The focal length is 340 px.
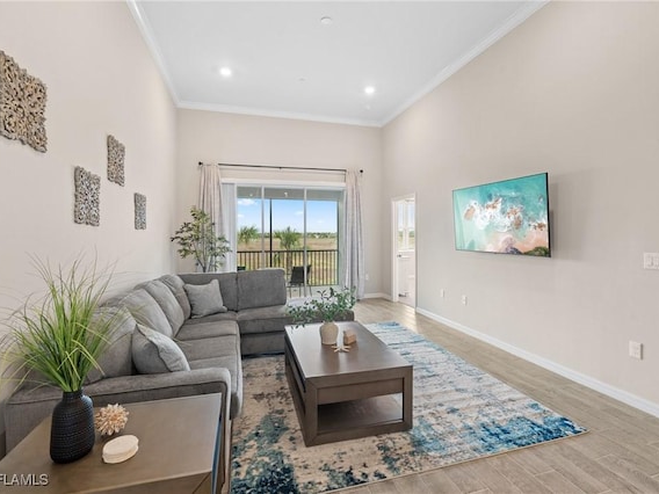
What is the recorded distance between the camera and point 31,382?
5.38 feet

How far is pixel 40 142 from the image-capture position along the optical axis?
1.87m

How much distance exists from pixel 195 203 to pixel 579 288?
5648 millimetres

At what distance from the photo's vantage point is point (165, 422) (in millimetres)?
1395

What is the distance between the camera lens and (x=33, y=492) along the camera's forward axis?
3.48 feet

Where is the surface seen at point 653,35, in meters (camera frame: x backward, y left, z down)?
(-2.38, -2.34, -1.52)

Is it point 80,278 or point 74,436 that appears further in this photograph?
point 80,278

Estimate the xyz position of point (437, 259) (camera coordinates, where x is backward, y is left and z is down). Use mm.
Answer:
(-5061, -1628, 181)

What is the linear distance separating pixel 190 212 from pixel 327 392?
4744 millimetres

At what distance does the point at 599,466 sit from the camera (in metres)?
1.87

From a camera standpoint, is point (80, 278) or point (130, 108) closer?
point (80, 278)

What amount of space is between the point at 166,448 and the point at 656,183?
336cm

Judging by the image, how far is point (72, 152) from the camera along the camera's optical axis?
227 cm

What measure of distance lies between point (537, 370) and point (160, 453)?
3.33 metres

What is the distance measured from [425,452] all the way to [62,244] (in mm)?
2513

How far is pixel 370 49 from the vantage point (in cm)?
416

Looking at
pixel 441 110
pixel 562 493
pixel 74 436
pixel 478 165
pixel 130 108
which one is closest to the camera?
pixel 74 436

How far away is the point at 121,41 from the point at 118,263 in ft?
6.58

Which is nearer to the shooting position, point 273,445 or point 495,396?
point 273,445

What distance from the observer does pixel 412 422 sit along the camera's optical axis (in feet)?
7.49

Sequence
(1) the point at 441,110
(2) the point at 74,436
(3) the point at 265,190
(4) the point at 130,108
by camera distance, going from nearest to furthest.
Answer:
1. (2) the point at 74,436
2. (4) the point at 130,108
3. (1) the point at 441,110
4. (3) the point at 265,190

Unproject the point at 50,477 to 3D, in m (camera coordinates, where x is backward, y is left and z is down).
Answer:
(-1.12, 0.89, 0.73)

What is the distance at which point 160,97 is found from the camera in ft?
15.4
